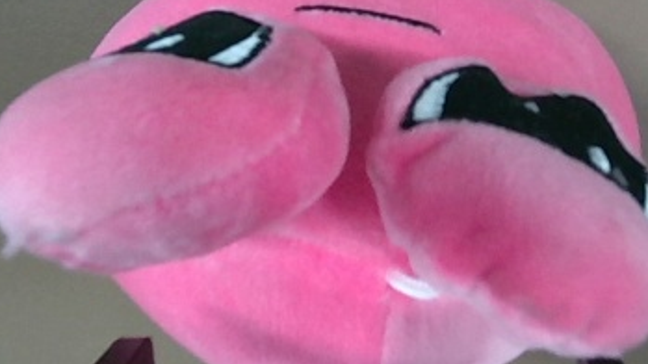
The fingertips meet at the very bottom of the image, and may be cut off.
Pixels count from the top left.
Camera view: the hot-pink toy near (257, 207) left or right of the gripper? I'm going with left.
